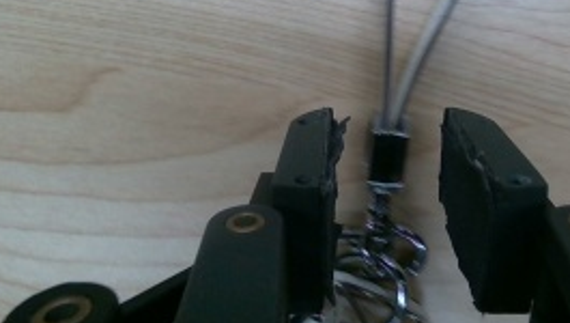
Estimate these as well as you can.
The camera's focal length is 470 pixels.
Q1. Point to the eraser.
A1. I can't see the eraser here.

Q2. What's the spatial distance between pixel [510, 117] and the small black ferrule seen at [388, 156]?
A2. ~4.0 centimetres

